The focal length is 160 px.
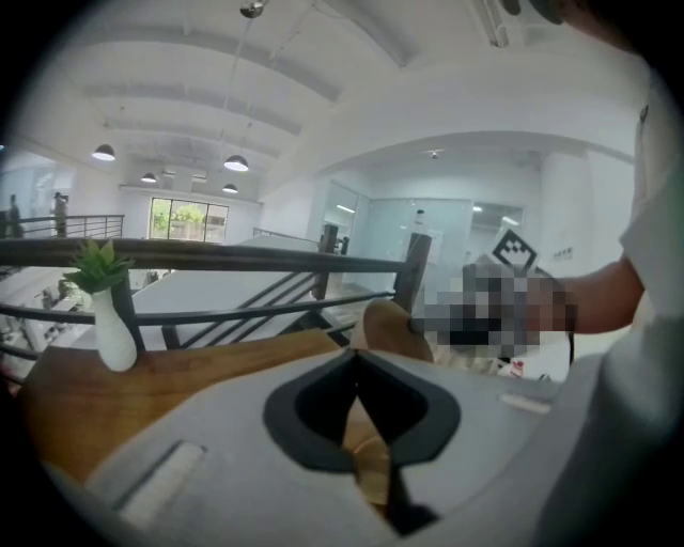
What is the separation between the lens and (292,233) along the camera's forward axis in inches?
146.32

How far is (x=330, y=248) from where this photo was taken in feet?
7.816

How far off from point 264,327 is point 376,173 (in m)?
4.302

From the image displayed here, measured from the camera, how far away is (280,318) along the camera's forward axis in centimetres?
215.7

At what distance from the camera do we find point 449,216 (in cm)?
280.5

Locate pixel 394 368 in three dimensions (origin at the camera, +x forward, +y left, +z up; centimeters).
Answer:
(8.0, -2.4, -5.4)

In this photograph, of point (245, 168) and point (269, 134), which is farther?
point (269, 134)

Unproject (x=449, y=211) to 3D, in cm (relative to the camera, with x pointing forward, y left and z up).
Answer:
(279.7, -192.6, 117.5)

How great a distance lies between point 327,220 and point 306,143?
5.907 ft

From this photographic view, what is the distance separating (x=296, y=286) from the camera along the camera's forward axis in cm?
226.4

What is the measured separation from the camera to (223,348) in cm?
38.6

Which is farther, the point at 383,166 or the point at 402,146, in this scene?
the point at 383,166

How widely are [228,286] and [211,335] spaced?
663 millimetres

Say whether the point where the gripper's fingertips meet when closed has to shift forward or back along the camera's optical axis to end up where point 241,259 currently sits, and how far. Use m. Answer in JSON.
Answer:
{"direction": "forward", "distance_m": 0.347}

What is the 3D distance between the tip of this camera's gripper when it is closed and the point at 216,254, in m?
0.518

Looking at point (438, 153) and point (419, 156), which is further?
point (419, 156)

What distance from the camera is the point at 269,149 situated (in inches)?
156.12

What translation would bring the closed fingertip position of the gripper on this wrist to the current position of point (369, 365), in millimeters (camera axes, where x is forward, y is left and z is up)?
(-21, -3, -4)

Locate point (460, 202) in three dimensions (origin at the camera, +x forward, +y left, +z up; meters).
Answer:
(2.633, -2.086, 1.312)

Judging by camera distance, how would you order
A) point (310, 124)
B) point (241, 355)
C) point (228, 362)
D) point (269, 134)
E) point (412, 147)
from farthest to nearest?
1. point (269, 134)
2. point (310, 124)
3. point (412, 147)
4. point (241, 355)
5. point (228, 362)

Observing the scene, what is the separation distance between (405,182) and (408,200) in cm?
44.2

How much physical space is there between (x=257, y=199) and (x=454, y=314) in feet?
24.724

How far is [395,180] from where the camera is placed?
3523mm

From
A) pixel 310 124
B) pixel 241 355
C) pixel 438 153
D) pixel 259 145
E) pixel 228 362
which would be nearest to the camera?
pixel 228 362

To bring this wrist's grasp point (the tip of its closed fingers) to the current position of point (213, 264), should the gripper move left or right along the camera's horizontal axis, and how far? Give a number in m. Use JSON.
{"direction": "left", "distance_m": 0.429}

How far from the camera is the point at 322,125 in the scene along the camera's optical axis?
2.443 m

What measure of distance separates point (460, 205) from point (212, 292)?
13.637ft
